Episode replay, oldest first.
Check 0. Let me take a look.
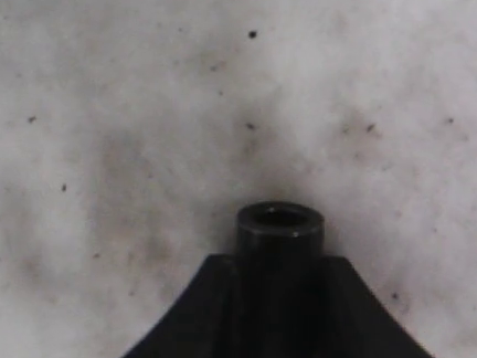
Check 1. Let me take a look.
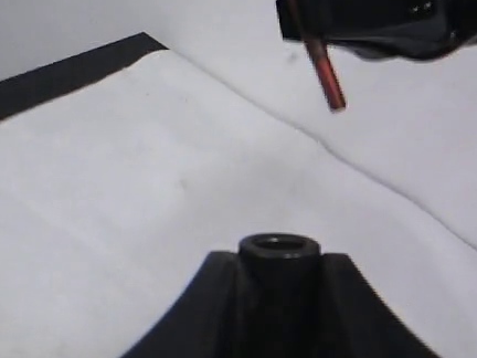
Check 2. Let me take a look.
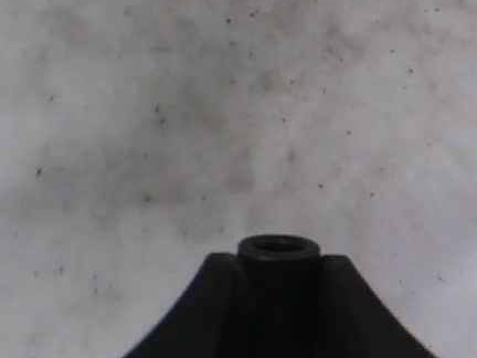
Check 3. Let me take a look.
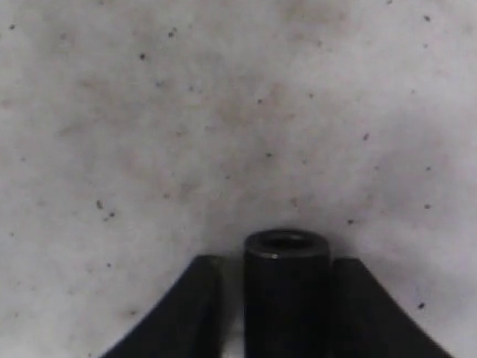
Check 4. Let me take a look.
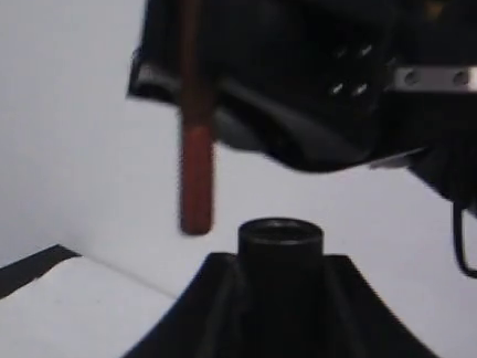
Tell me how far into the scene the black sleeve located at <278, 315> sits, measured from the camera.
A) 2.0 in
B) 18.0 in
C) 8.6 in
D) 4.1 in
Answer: D)
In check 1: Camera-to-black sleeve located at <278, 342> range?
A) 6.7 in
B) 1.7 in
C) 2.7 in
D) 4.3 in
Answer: D)
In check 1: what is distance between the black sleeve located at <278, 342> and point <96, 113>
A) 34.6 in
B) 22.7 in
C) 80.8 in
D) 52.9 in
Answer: B)
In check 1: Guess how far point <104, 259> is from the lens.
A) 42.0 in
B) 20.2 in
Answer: B)
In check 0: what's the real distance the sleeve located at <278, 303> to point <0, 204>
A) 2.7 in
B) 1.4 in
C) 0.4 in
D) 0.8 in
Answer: A)
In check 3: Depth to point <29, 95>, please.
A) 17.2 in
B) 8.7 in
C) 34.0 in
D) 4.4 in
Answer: D)
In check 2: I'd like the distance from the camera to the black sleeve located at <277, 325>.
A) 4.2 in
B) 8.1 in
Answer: A)
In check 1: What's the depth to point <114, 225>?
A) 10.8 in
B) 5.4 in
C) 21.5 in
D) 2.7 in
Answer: C)
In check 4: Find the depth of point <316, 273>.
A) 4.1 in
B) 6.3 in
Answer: A)
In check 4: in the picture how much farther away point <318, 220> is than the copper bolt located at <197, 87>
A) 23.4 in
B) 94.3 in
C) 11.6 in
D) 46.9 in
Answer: A)
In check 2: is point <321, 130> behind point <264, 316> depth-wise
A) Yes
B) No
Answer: A)
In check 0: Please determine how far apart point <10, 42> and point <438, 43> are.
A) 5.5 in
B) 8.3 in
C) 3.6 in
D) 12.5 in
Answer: C)
